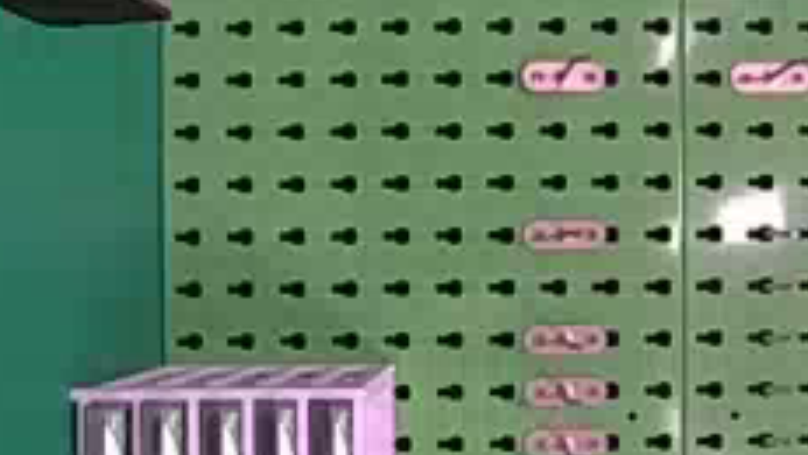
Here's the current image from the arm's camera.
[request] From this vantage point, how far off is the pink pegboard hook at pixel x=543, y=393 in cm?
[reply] 72.7
